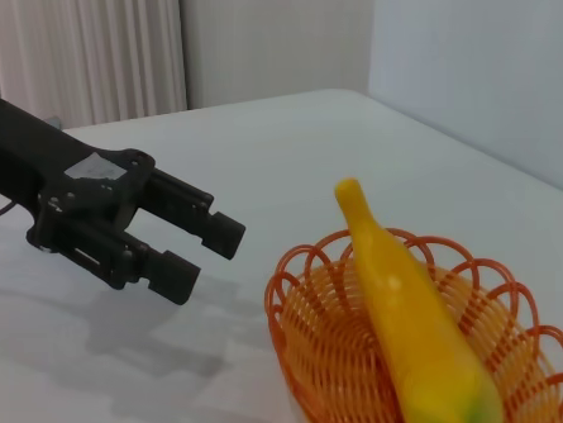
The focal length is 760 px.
- what is the distance from camera to the spot at (x=53, y=67) minus the distance to the yellow banana at (x=418, y=329)
(in centimetres)
- 114 cm
